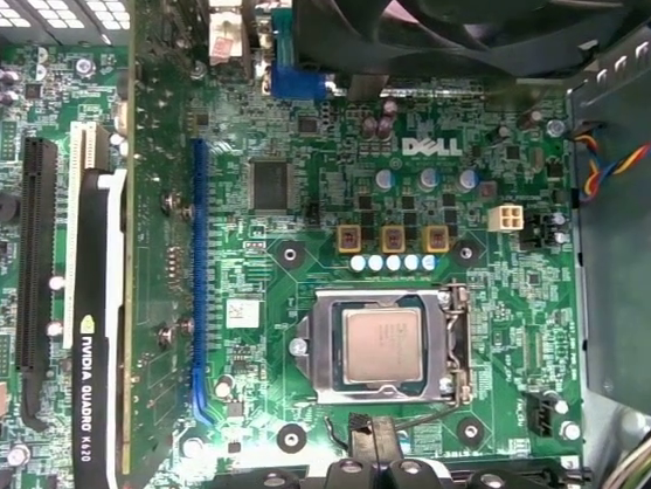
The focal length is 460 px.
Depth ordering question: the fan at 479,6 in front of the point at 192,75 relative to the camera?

yes

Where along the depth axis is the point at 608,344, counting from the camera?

Close to 19.2 cm.

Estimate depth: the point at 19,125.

I'd estimate 19.1 cm.

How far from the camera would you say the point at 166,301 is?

14.5 cm or so.

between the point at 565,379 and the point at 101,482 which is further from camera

I'd go with the point at 565,379.

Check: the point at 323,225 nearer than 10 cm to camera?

no

